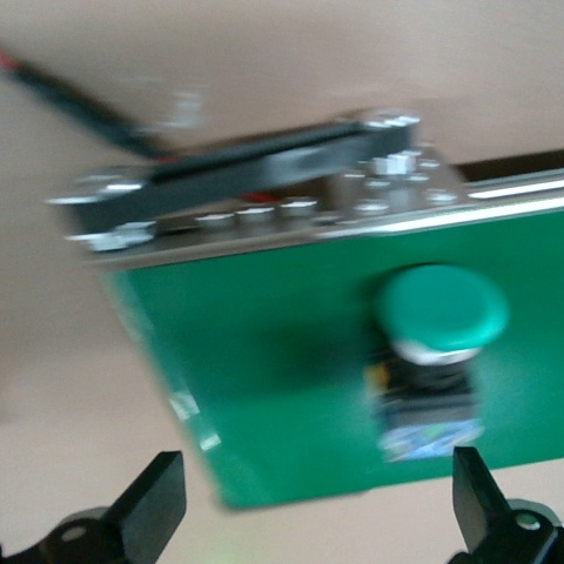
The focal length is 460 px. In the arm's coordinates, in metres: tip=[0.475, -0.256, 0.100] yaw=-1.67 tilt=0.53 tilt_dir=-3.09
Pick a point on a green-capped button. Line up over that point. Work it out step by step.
Green-capped button: at (442, 308)
Spot straight below the gripper: (318, 385)
Error right in the image ≈ 0.047 m
Error up in the image ≈ 0.045 m
Image right, in the arm's axes = (cos(yaw), sin(yaw)) = (cos(-1.67), sin(-1.67)) = (-0.099, -0.995)
Image up, in the arm's axes = (-sin(yaw), cos(yaw)) = (0.995, -0.099)
Move = error right · image right + error up · image up = 0.047 · (-0.099, -0.995) + 0.045 · (0.995, -0.099) = (0.040, -0.051) m
Goal = tip + move = (0.475, -0.256) + (0.040, -0.051) = (0.515, -0.307) m
Length of the move = √(0.040² + (-0.051)²) = 0.065 m
Lined up already (within 0.02 m)? 0.065 ≥ 0.02, so no
